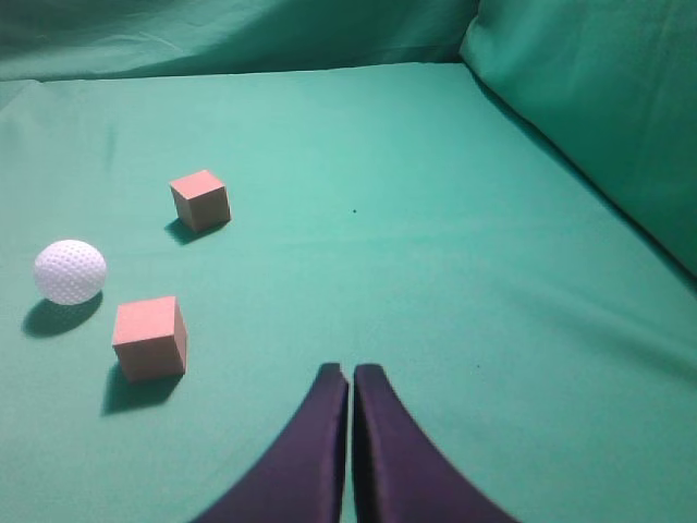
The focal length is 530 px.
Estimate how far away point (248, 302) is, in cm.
33.1
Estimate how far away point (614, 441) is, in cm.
24.9
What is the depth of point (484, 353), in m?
0.293
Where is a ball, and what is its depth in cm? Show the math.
Position in the image: (69, 271)
Edge pixels: (70, 240), (70, 305)
Span in pixels = 305 − 240 = 65 px
Actual span ≈ 3.9 cm
Distance = focal length × actual span / span in pixels = 530 × 3.9 / 65 = 31.8 cm
